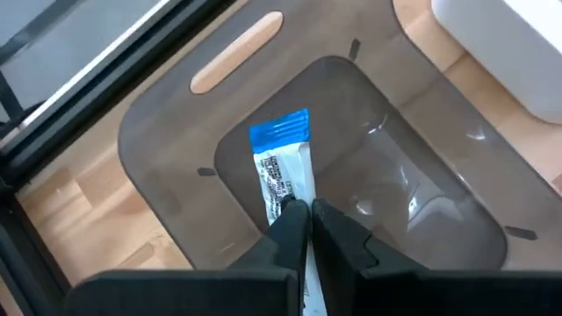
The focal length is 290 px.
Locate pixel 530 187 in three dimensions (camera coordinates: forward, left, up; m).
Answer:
(0.173, -0.152, -0.016)

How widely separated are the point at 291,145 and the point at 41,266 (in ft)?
0.705

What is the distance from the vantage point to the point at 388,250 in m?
0.066

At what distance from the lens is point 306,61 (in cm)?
19.5

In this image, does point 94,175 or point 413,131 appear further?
point 94,175

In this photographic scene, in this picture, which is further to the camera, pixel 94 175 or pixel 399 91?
pixel 94 175

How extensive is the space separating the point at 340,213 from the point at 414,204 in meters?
0.112

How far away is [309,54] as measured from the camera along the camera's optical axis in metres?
0.195

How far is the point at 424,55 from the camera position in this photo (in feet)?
0.611

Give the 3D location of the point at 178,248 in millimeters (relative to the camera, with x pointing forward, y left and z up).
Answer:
(198, 73, -62)

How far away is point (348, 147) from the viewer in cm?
18.8

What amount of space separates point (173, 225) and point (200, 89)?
97 millimetres

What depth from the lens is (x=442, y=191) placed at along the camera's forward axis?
179mm

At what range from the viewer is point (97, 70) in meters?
0.199

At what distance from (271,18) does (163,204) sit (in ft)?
0.496

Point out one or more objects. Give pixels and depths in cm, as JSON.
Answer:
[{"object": "grey bin", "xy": [176, 150], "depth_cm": 20.1}, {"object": "blue-and-white bar", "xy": [283, 162], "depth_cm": 10.8}]

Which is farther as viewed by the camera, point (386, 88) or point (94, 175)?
point (94, 175)

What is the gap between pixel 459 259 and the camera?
174mm
